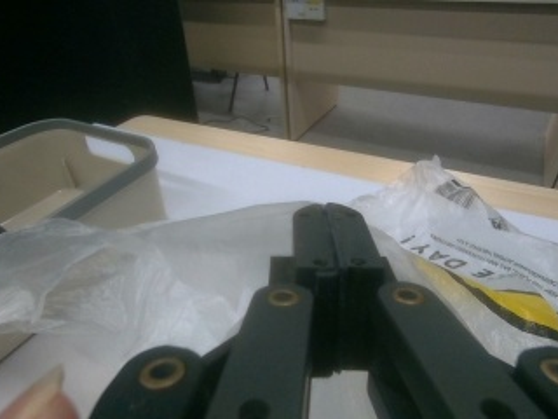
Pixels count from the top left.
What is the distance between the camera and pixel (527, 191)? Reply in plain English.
Around 0.445 metres.

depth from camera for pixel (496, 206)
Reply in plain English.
0.424 metres.

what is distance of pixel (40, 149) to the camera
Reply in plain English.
Somewhere near 0.445 metres.

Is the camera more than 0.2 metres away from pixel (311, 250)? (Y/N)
N

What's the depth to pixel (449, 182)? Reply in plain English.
Roughly 0.335 metres from the viewpoint.

